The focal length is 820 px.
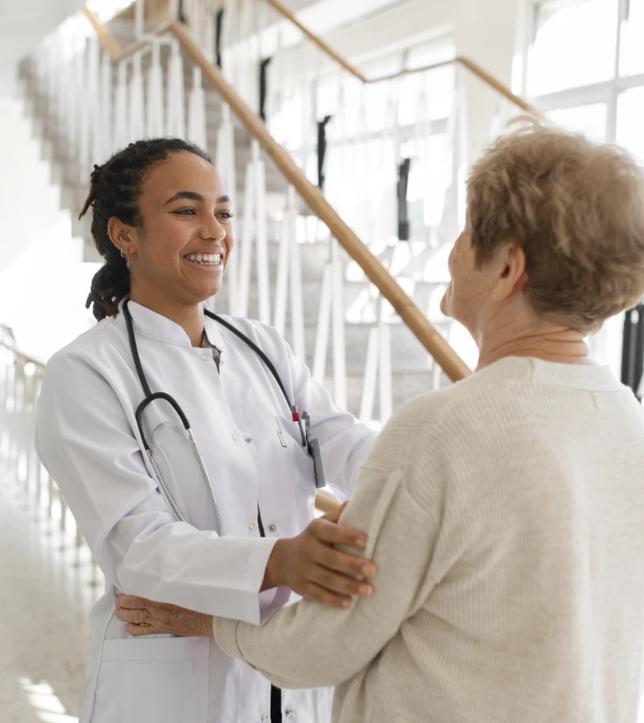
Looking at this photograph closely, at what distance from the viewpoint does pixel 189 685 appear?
132cm

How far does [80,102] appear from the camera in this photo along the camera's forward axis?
197 inches

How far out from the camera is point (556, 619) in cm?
89

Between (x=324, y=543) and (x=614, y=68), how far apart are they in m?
5.40

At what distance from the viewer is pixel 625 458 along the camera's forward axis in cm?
97

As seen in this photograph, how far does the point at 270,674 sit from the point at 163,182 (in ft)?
2.89

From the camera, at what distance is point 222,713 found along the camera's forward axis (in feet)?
4.41

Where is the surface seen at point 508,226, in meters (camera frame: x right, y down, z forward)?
(0.21, -0.15, 0.93)

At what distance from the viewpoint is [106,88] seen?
15.0 ft

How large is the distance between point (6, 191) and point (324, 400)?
29.9 feet

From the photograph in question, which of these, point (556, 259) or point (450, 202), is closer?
point (556, 259)

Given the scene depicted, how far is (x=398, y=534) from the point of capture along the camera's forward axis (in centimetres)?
91

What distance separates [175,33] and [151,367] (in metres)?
3.33

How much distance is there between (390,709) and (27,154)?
32.7ft

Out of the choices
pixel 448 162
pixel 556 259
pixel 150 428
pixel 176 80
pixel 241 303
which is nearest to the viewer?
pixel 556 259

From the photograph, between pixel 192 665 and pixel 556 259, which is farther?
pixel 192 665

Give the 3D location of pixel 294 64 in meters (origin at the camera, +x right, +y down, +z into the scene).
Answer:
(-0.28, -2.98, 8.16)

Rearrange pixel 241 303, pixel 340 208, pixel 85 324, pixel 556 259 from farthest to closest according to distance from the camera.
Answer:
1. pixel 85 324
2. pixel 340 208
3. pixel 241 303
4. pixel 556 259

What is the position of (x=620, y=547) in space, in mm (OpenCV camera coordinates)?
(355, 222, 971)

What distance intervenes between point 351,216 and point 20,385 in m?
3.26

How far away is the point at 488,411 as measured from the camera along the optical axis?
2.91 feet

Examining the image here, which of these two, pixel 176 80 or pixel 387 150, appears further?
pixel 387 150

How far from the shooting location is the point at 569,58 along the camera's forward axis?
19.3ft
